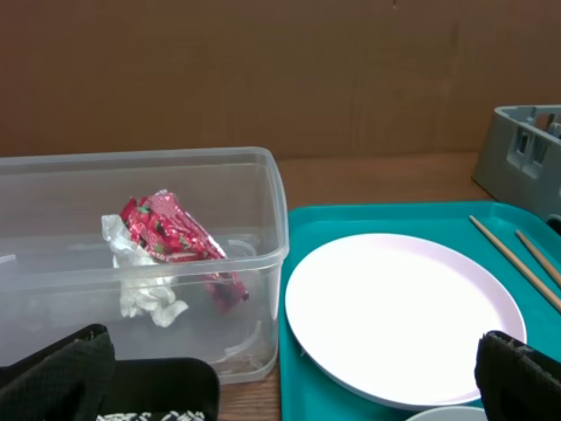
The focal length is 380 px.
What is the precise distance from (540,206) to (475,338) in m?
0.220

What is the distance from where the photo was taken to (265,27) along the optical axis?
524 millimetres

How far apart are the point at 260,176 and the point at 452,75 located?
0.393 m

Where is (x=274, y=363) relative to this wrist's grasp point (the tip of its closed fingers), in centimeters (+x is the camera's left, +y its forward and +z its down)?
(0.8, 17.7, 7.5)

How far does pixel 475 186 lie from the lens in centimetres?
52.8

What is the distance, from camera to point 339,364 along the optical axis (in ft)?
0.880

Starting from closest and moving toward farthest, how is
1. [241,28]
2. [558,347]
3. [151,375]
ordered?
[151,375], [558,347], [241,28]

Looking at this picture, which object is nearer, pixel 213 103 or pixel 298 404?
pixel 298 404

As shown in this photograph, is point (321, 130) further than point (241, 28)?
Yes

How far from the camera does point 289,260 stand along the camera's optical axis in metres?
0.383

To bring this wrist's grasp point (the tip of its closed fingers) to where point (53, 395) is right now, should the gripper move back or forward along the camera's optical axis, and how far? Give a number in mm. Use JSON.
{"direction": "back", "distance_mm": 21}

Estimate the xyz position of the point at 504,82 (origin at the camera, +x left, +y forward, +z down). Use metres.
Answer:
(-0.356, 0.585, -0.204)

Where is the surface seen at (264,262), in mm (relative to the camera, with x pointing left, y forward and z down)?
(9, 222, 30)

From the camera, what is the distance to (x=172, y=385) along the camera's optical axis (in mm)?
240

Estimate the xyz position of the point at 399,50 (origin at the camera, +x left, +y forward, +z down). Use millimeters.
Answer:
(-175, 549, -234)

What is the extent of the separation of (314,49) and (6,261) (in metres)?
0.455

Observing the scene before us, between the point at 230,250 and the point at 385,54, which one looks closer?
the point at 230,250

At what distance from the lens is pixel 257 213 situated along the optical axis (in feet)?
1.308

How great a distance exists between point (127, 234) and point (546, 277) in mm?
378

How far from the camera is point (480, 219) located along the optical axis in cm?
44.3

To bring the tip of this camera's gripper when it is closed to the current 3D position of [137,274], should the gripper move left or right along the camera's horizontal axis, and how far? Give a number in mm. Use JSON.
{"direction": "left", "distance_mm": 83}

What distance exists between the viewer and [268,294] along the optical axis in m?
0.239

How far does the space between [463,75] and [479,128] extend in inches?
3.91

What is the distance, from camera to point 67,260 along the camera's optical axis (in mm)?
389

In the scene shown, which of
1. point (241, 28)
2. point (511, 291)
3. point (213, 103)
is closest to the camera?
point (511, 291)

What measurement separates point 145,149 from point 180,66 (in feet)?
0.469

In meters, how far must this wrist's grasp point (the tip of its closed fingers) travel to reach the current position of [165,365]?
0.168
